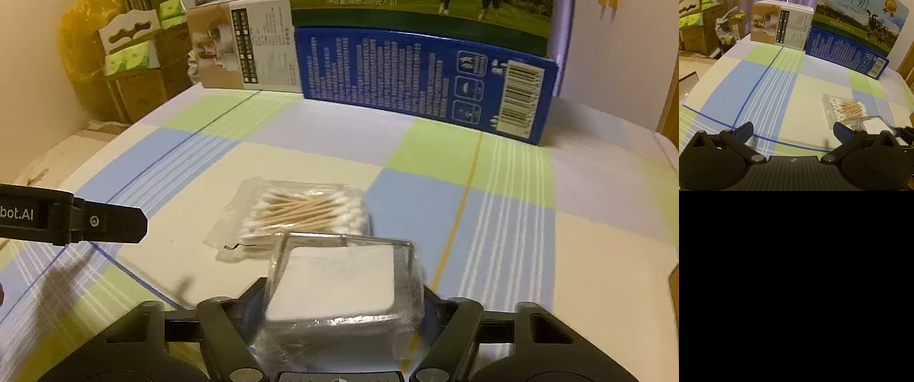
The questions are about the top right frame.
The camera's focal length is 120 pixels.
how far is point (896,78) from the brown box at (780,30) in real life
A) 101.8 cm
B) 56.8 cm

B)

Could you check which is nearer to the camera, point (780,139) or the brown box at (780,30)?
A) the brown box at (780,30)
B) point (780,139)

B)

I'm trying to tell which is farther from the camera, point (724,74) or point (896,78).
A) point (896,78)
B) point (724,74)

A)

